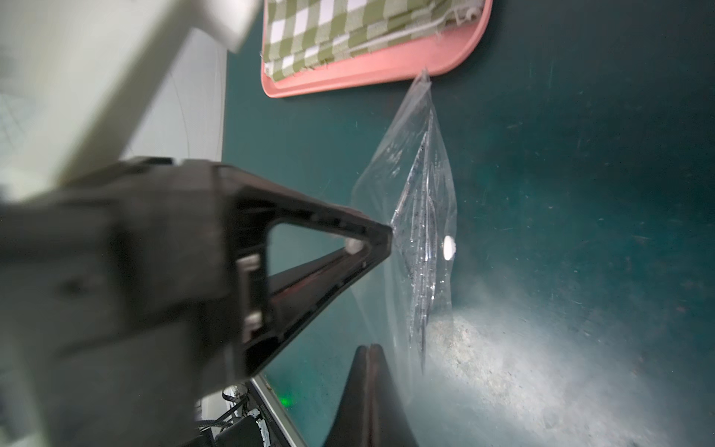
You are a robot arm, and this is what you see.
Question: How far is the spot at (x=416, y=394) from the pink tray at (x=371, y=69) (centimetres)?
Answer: Around 28.1 cm.

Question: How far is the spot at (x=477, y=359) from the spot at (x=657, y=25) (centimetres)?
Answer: Around 20.6 cm.

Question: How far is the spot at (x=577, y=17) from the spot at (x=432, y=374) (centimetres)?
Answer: Around 24.8 cm.

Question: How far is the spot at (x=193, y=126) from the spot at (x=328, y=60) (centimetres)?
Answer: Around 34.4 cm.

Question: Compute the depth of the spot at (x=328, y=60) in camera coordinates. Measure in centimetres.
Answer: 27.4 cm, roughly.

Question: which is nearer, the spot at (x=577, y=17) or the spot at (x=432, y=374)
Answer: That would be the spot at (x=577, y=17).

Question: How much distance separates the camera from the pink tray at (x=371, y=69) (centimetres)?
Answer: Estimated at 23.9 cm.

